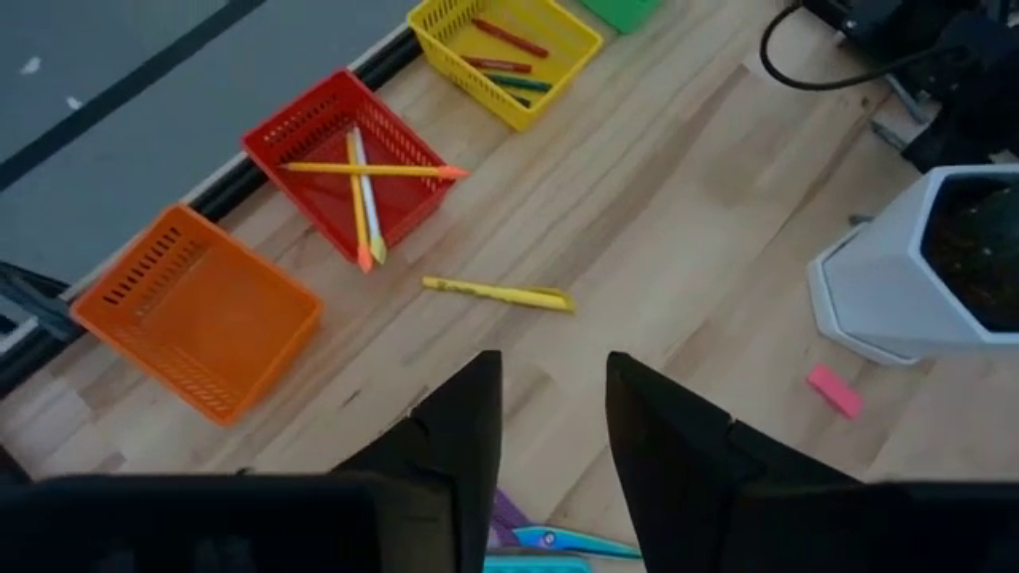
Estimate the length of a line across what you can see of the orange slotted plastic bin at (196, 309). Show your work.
Real size ≈ 15.5 cm
Edge pixels: (123, 255), (282, 371)
Size in the image = √((282 − 123)² + (371 − 255)²) = 197 px
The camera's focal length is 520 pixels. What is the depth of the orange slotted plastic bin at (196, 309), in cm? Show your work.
Depth = focal length × real size / size in the image = 520 × 15.5 / 197 = 40.9 cm
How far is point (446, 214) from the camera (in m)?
0.481
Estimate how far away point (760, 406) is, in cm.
45.4
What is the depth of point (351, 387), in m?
0.432
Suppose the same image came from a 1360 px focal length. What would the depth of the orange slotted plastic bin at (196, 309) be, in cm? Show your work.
Depth = focal length × real size / size in the image = 1360 × 15.5 / 197 = 107.0 cm
